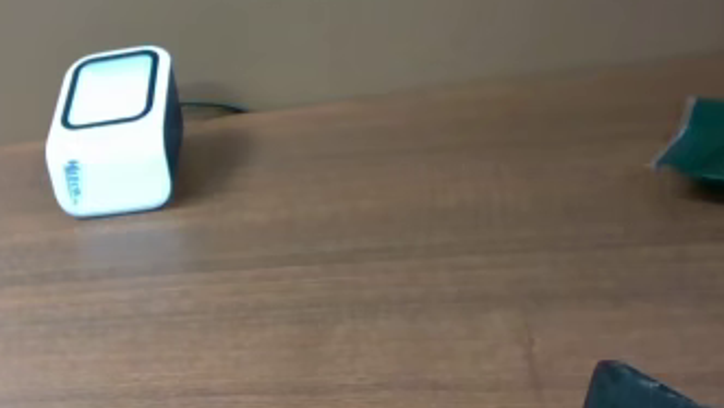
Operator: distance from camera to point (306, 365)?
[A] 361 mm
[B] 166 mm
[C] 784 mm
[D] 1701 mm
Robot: [A]
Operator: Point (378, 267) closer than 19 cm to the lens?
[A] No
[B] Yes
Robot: [A]
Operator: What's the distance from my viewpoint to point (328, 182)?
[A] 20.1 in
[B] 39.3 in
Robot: [A]
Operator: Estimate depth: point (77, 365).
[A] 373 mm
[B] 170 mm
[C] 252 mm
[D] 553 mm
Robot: [A]
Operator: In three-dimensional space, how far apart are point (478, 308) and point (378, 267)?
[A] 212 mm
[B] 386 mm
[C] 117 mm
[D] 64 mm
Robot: [D]
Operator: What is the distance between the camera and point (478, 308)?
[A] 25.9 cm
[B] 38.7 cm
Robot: [B]
